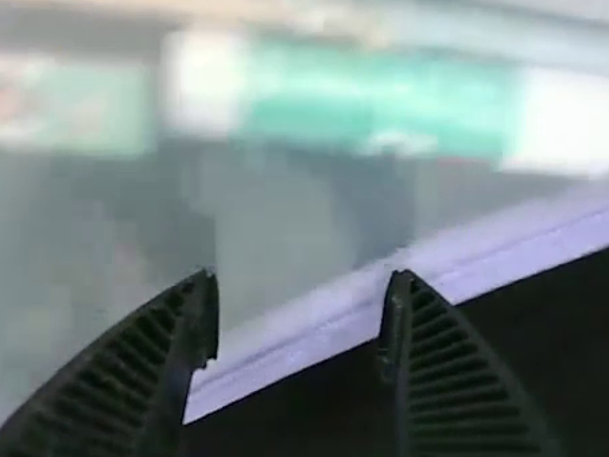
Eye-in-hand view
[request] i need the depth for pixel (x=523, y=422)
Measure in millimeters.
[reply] 92
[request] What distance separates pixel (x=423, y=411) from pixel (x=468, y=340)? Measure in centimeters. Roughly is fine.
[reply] 2
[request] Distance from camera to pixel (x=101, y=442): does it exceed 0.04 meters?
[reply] Yes
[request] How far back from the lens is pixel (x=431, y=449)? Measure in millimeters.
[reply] 88
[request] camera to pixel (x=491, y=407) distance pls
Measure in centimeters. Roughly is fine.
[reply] 9
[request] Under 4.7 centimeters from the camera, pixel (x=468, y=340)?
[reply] No
